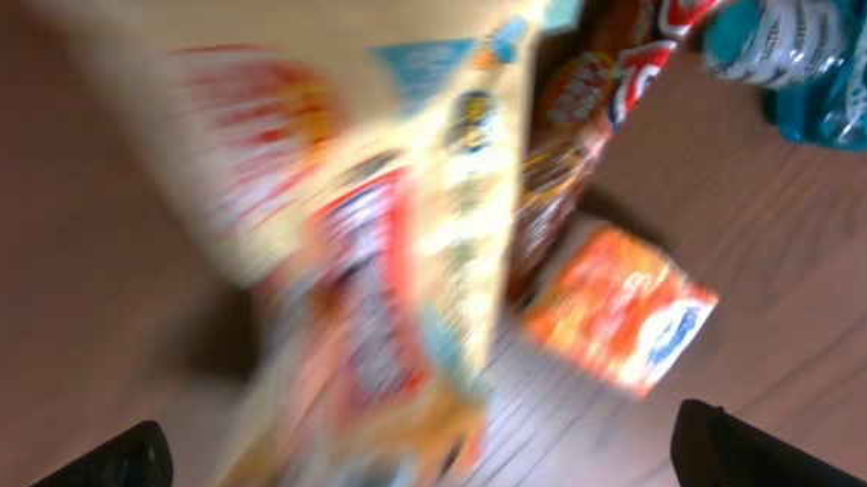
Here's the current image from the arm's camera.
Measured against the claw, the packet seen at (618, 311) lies right.
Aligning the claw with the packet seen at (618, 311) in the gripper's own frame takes 8cm to the right and 2cm down.
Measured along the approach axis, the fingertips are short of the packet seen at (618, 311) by 10cm.
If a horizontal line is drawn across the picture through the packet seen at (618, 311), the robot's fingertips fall below it.
